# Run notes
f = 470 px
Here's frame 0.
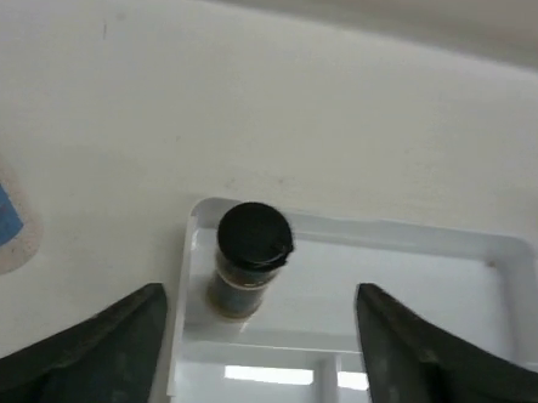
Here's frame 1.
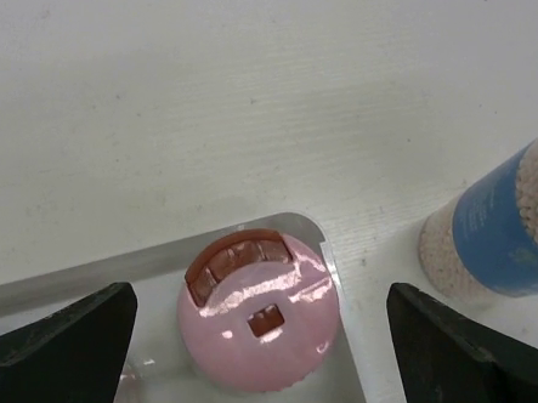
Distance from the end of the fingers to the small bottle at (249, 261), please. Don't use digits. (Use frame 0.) ten centimetres
